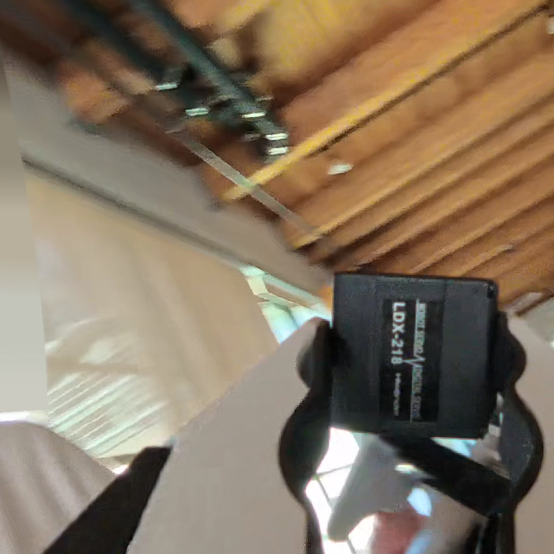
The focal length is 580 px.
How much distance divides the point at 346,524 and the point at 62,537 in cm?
16.2

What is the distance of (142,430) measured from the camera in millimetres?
2528

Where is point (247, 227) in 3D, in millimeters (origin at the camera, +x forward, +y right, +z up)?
(4676, -159, 320)

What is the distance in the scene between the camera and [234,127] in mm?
3972

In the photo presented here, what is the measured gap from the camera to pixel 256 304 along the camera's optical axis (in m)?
4.146

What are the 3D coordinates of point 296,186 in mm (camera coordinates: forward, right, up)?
(4959, 219, 675)

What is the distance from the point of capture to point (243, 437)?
94mm

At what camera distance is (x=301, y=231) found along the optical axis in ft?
17.081

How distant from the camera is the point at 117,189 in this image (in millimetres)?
3302

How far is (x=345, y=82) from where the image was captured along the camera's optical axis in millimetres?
4099

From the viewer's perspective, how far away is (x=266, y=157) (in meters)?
4.168

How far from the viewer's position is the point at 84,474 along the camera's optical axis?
0.449m

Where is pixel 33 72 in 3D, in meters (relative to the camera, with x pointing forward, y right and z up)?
(3.285, -1.064, 0.899)
